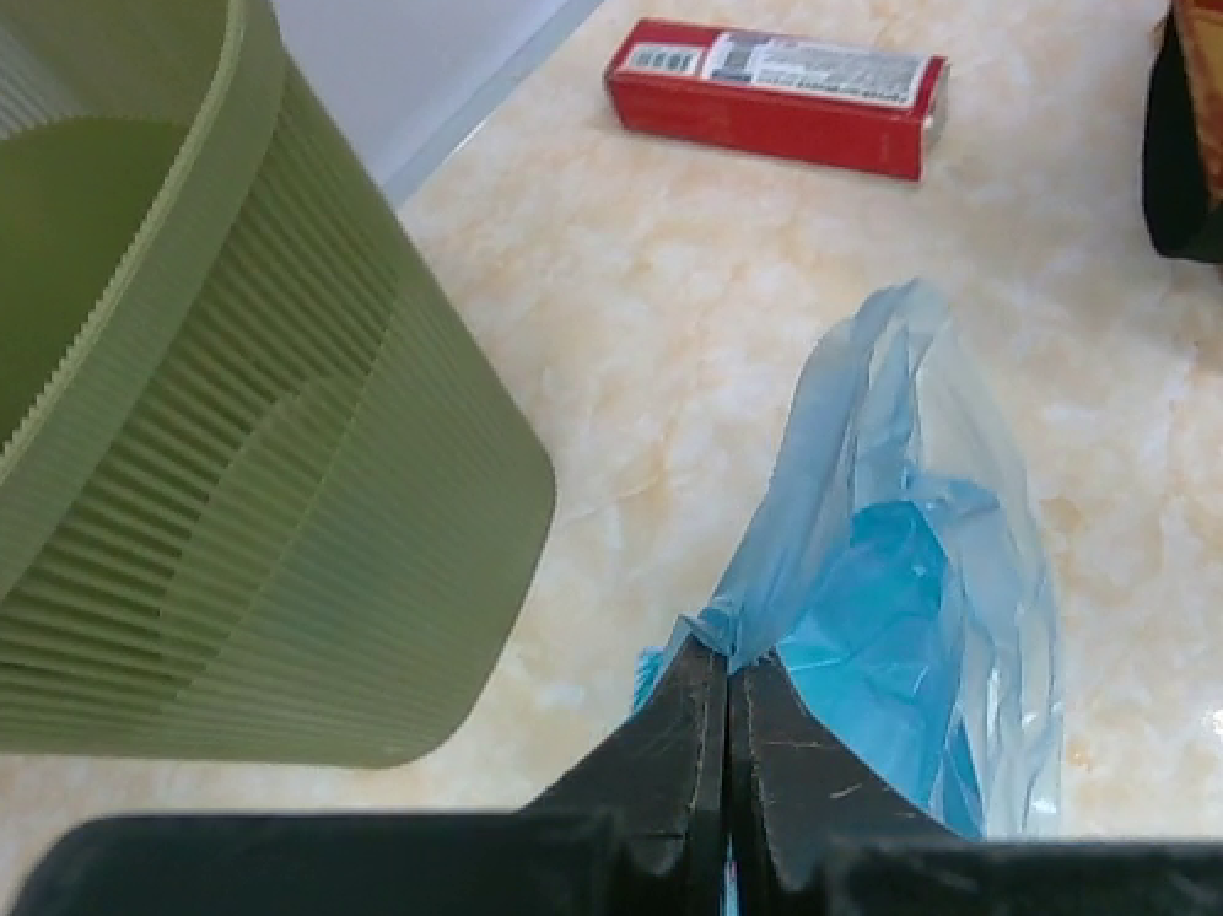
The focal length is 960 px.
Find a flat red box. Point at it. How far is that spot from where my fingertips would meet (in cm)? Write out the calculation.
Where the fingertips would meet: pixel (730, 653), depth ≈ 14.9 cm
Flat red box: pixel (774, 92), depth ≈ 51.1 cm
Ahead = object depth - fingertip depth = 51.1 - 14.9 = 36.2 cm
Right of the fingertips ≈ 2.6 cm
Down from the fingertips ≈ -25.3 cm
Straight-line distance = √(ahead² + right² + down²) = √(36.2² + 2.6² + (-25.3)²) = 44.2 cm
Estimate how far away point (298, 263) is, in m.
0.263
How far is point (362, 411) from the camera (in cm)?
30.6
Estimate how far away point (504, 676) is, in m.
0.480
